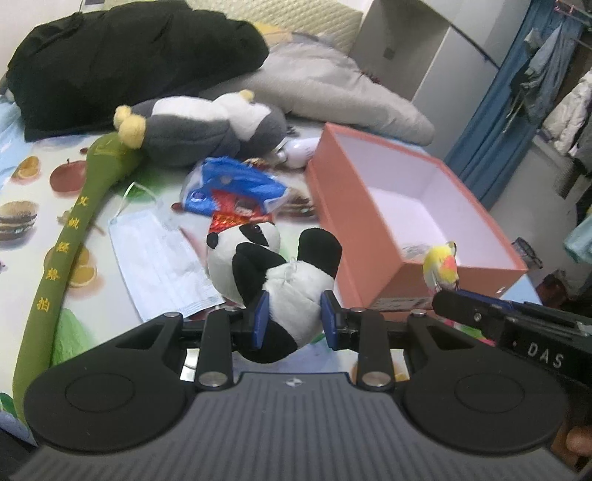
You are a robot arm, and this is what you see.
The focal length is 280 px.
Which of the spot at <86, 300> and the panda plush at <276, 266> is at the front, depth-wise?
panda plush at <276, 266>
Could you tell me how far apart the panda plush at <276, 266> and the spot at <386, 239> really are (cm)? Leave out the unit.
16.4
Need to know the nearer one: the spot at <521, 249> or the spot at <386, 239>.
spot at <386, 239>
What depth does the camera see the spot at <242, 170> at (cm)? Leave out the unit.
39.8
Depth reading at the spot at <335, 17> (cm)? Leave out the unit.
152.2
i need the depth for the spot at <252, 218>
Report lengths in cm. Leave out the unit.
40.1
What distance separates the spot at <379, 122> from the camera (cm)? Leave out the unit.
85.7
